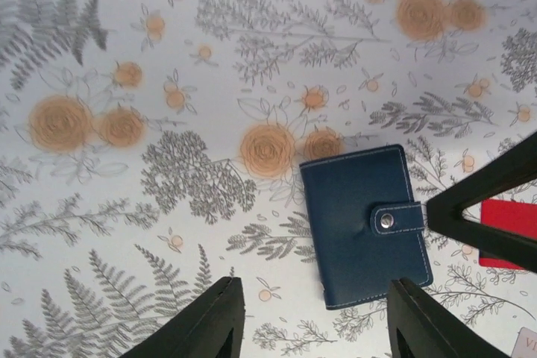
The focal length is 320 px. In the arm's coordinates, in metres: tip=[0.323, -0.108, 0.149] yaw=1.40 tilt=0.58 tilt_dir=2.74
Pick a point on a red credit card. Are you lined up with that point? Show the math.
Red credit card: pixel (532, 220)
Spot straight below the gripper: (289, 251)
Error right in the picture ≈ 0.197 m
Error up in the picture ≈ 0.020 m
Picture right, in the arm's axes = (cos(yaw), sin(yaw)) = (cos(1.40), sin(1.40)) = (0.170, 0.985)
Picture up, in the arm's axes = (-sin(yaw), cos(yaw)) = (-0.985, 0.170)
Move = error right · picture right + error up · picture up = 0.197 · (0.170, 0.985) + 0.020 · (-0.985, 0.170) = (0.014, 0.197) m
Goal = tip + move = (0.323, -0.108) + (0.014, 0.197) = (0.337, 0.089) m
Distance to move = √(0.014² + 0.197²) = 0.197 m
Lined up (within 0.02 m)? 0.197 ≥ 0.02, so no
